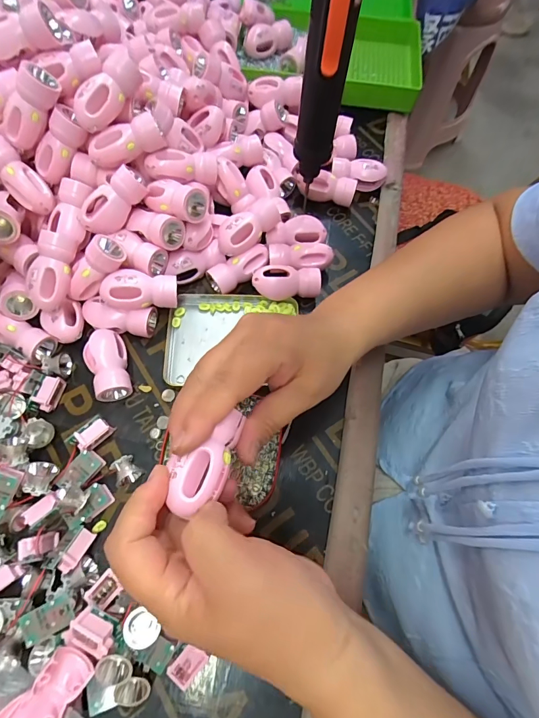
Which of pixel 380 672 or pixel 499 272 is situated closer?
pixel 380 672

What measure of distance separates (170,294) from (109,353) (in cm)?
7.5

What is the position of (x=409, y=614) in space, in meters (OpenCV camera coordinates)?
(0.120, 0.219, 0.328)

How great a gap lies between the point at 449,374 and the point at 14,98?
0.471 m

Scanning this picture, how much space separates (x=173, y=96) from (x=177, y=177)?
8.0cm

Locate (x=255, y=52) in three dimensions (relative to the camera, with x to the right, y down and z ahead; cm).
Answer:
(-2.0, -41.5, 50.8)

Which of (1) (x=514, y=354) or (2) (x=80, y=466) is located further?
(2) (x=80, y=466)

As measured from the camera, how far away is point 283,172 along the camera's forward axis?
1.402 feet

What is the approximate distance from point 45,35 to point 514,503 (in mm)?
487

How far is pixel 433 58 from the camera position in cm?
112.2

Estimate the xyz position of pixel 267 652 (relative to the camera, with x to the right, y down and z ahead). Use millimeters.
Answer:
(-1, 129, 168)

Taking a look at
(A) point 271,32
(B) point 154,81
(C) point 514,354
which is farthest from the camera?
(A) point 271,32

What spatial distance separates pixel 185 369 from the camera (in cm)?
36.1

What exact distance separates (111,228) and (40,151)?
8.7 cm

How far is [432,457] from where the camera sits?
0.339 metres

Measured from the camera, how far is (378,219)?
1.444 ft

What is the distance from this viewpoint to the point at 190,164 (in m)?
0.361

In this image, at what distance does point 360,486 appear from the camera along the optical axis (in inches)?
12.65

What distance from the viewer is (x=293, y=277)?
0.373 metres

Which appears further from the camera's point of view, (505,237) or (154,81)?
(154,81)

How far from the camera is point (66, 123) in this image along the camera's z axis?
1.062ft

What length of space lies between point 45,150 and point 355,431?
0.372 meters

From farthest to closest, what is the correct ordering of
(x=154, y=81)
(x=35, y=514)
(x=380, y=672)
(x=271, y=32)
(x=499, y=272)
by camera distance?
(x=271, y=32) > (x=154, y=81) > (x=499, y=272) > (x=35, y=514) > (x=380, y=672)
